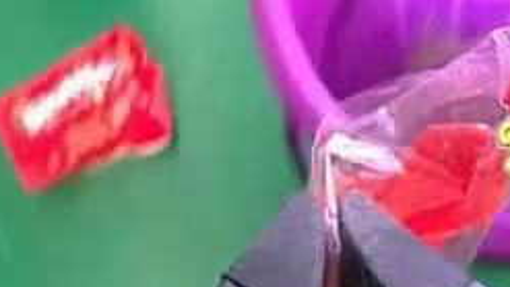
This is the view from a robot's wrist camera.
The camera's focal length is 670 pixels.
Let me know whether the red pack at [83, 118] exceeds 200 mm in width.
No
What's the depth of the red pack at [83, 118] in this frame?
Approx. 30.6 cm
